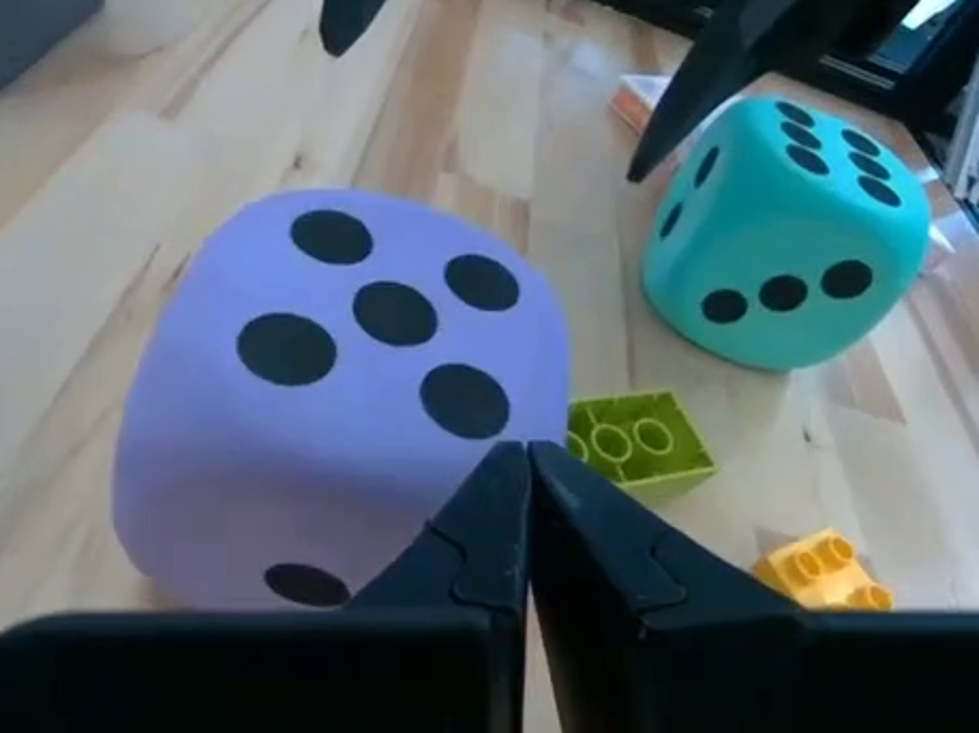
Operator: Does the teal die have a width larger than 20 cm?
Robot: no
